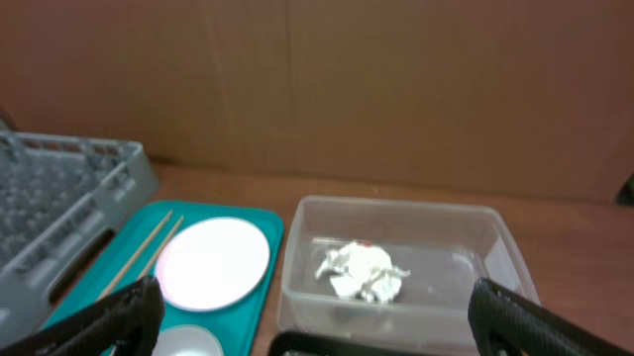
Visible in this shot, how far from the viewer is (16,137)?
742mm

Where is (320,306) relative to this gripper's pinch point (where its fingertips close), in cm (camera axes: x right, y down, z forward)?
(0.8, 12.6, 30.2)

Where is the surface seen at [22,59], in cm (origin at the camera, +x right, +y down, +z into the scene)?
(-62.7, -25.1, 68.5)

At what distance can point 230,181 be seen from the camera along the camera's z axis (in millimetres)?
739

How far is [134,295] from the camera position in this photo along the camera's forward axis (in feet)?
0.267

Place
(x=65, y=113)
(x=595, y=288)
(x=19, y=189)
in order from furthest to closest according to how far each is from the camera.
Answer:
(x=65, y=113)
(x=19, y=189)
(x=595, y=288)

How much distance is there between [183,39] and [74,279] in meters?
0.459

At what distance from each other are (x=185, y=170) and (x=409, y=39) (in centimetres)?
57.4

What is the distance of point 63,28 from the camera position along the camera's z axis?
62.1cm

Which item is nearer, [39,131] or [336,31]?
[336,31]

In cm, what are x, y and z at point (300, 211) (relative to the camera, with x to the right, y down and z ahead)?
(-2.1, 5.4, 50.6)

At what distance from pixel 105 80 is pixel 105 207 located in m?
0.284

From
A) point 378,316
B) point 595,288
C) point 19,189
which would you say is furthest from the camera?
point 19,189

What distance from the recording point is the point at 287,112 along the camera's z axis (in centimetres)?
65.0

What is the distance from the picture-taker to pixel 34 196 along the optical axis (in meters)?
0.672

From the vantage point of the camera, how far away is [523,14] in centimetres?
47.7

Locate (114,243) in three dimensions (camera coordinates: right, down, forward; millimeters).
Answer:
(-362, 122, 577)

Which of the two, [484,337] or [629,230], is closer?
[484,337]

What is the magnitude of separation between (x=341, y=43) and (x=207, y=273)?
45.0cm

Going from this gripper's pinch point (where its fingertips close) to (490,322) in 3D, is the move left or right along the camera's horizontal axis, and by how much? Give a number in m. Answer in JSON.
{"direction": "right", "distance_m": 0.047}

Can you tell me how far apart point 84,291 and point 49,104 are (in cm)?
49.7

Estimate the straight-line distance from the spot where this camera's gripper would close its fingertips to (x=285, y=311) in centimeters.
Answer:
41.6

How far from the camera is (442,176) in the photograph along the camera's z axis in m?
0.680

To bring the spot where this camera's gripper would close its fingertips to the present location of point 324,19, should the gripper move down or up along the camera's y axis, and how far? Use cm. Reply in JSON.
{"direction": "up", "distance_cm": 29.6}

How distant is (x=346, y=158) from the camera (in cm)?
69.5

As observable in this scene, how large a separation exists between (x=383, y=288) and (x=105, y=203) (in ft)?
1.682

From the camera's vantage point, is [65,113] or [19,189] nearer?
[19,189]
